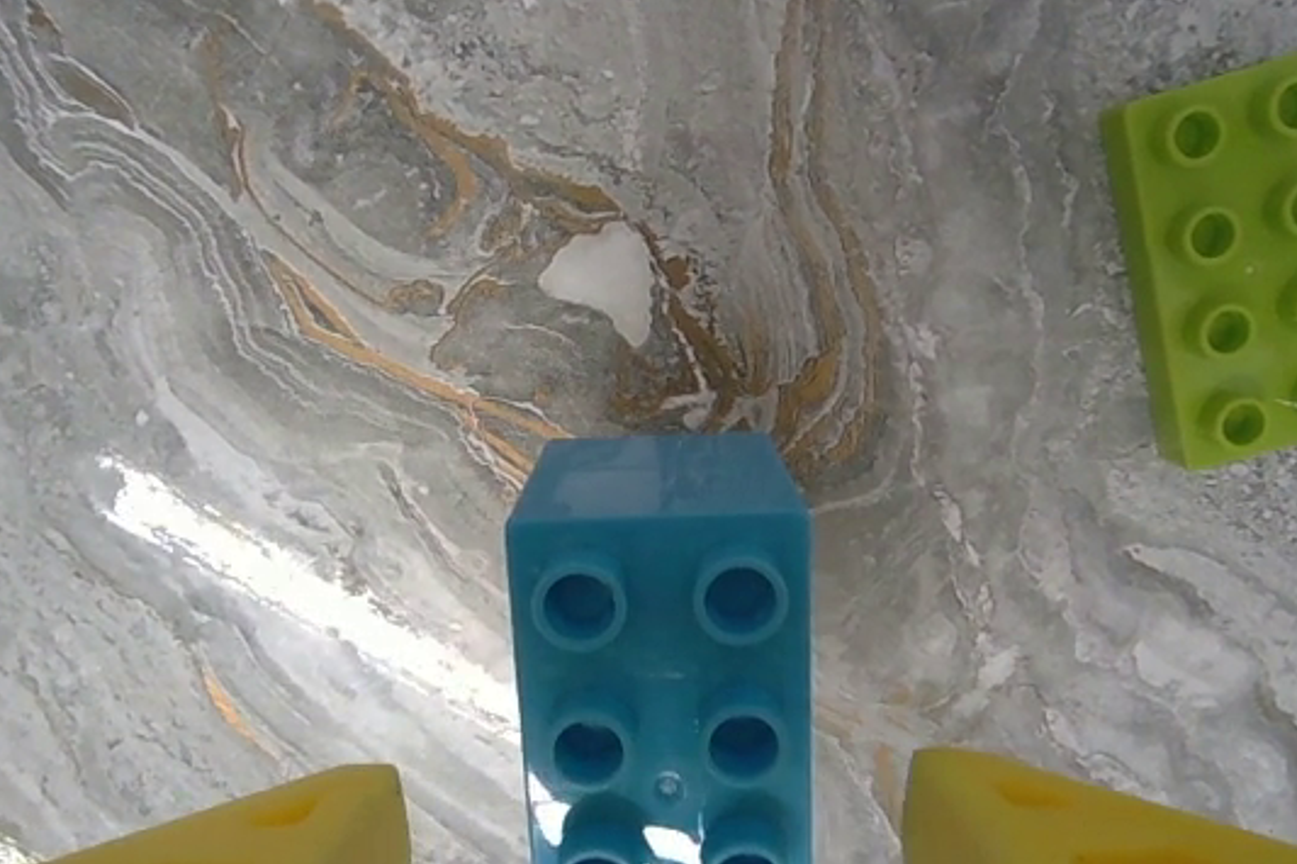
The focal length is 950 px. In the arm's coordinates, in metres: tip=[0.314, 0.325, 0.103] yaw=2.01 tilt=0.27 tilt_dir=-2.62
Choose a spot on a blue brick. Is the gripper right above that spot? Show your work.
Blue brick: at (660, 711)
Going straight down, the gripper lands at: (655, 737)
Gap right in the picture ≈ 0.000 m
Gap up in the picture ≈ 0.003 m
Picture right, in the arm's axes = (cos(yaw), sin(yaw)) = (cos(2.01), sin(2.01)) = (-0.425, 0.905)
Picture up, in the arm's axes = (-sin(yaw), cos(yaw)) = (-0.905, -0.425)
Move = gap right × picture right + gap up × picture up = 0.000 × (-0.425, 0.905) + 0.003 × (-0.905, -0.425) = (-0.003, -0.001) m
New position = tip + move = (0.314, 0.325) + (-0.003, -0.001) = (0.311, 0.324) m
Length of the move = √((-0.003)² + (-0.001)²) = 0.003 m
Lined up (within 0.02 m)? 0.003 < 0.02, so yes
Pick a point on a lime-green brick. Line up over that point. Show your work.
Lime-green brick: at (1244, 259)
Going straight down, the gripper lands at: (655, 737)
Gap right in the picture ≈ 0.097 m
Gap up in the picture ≈ 0.053 m
Picture right, in the arm's axes = (cos(yaw), sin(yaw)) = (cos(2.01), sin(2.01)) = (-0.425, 0.905)
Picture up, in the arm's axes = (-sin(yaw), cos(yaw)) = (-0.905, -0.425)
Move = gap right × picture right + gap up × picture up = 0.097 × (-0.425, 0.905) + 0.053 × (-0.905, -0.425) = (-0.089, 0.065) m
New position = tip + move = (0.314, 0.325) + (-0.089, 0.065) = (0.225, 0.390) m
Length of the move = √((-0.089)² + 0.065²) = 0.110 m
Lined up before moving (within 0.02 m)? 0.110 ≥ 0.02, so no
